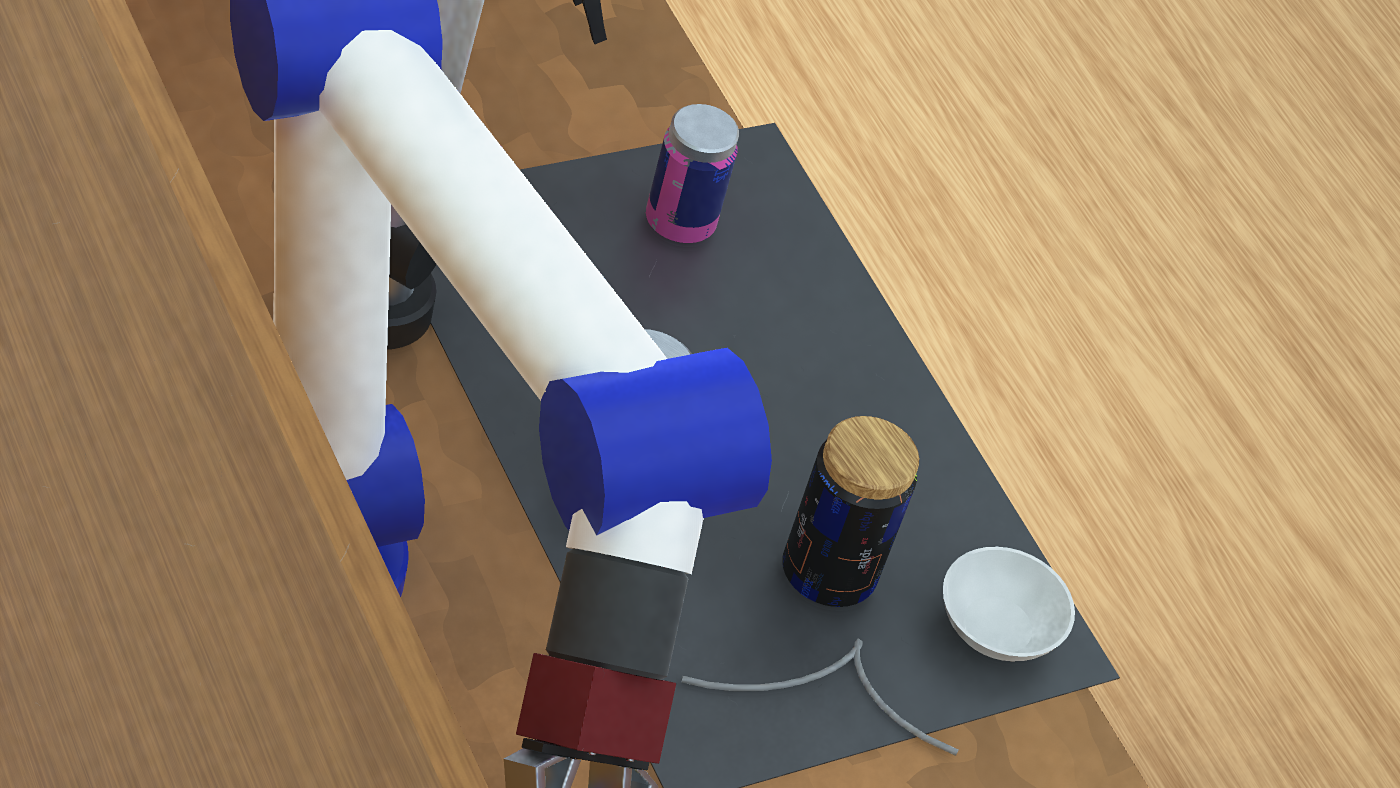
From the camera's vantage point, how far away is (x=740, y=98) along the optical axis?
3.86 m

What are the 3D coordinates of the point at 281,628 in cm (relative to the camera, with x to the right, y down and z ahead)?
(-21.8, 12.2, 150.8)

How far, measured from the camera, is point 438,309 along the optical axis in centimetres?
227.6

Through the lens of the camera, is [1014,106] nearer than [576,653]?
No

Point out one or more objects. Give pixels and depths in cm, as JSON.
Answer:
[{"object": "bowl", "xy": [1007, 603], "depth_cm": 218.5}]

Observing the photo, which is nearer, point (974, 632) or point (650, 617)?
point (650, 617)

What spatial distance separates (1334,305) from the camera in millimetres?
3822

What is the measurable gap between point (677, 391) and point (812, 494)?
1.440ft

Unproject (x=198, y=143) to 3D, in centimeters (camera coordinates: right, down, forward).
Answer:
(-40.7, -20.3, 234.6)

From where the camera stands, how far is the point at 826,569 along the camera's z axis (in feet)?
6.95

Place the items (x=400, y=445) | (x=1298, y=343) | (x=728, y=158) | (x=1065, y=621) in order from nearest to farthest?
1. (x=400, y=445)
2. (x=1065, y=621)
3. (x=728, y=158)
4. (x=1298, y=343)

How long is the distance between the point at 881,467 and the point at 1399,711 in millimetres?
1527

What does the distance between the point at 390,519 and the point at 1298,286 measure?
2115mm

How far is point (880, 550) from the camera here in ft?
6.92

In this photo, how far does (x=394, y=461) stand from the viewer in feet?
6.50

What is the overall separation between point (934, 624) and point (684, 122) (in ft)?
1.50

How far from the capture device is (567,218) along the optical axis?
236.9cm

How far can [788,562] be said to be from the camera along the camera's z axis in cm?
215.1
